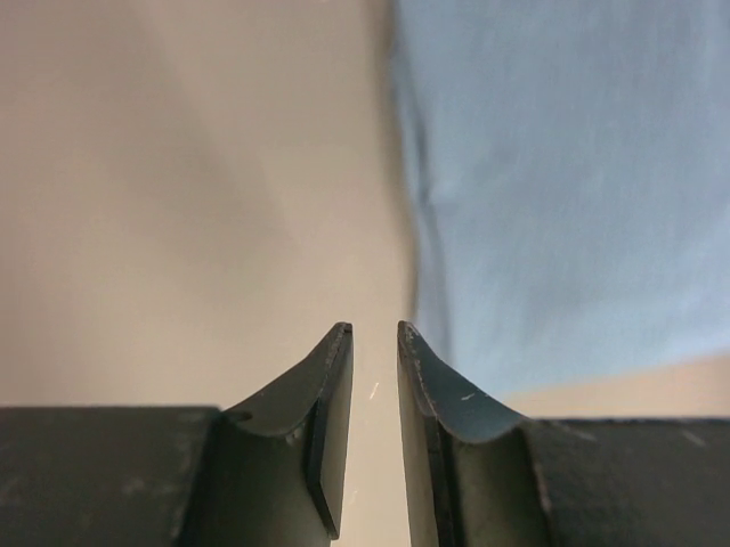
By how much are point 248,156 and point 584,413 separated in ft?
0.91

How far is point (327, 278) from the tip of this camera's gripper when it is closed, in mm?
108

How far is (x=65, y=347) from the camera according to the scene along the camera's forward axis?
9.95 inches

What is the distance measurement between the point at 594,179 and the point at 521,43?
3.29 inches

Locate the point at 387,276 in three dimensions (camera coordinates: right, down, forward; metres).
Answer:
(0.009, 0.001, 0.255)

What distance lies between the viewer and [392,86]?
21.6cm

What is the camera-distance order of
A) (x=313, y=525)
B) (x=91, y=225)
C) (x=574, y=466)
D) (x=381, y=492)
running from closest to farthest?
(x=574, y=466) < (x=313, y=525) < (x=91, y=225) < (x=381, y=492)

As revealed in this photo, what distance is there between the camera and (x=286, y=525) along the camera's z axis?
2.32 inches

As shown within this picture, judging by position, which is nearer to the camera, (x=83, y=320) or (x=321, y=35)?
(x=321, y=35)

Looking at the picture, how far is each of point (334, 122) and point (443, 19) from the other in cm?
6.9

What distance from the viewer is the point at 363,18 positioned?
0.667ft

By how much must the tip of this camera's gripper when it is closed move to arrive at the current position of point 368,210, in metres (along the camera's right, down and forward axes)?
(-0.002, -0.053, 0.090)

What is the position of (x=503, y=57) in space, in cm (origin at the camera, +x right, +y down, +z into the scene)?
(6.4, -10.5, 21.5)

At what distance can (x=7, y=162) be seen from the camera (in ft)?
0.69

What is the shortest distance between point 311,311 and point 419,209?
8.5 cm

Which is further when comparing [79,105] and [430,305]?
[430,305]

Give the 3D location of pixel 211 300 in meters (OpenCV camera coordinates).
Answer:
(-0.090, 0.015, 0.250)

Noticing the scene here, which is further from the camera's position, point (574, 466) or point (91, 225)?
point (91, 225)

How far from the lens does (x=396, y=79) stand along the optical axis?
0.705ft

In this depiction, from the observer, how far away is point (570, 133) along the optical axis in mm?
232

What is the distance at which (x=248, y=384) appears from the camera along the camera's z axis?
27.5 centimetres

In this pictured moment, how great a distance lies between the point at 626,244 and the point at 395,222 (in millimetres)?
140

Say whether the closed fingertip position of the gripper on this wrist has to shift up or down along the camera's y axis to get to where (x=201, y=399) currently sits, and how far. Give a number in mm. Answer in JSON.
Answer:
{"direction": "down", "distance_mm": 59}

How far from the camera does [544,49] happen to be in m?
0.21

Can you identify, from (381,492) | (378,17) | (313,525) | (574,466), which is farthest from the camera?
(381,492)

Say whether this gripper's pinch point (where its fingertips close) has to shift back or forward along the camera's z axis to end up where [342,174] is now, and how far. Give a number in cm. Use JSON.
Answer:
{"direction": "forward", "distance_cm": 8.1}

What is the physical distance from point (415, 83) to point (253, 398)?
182mm
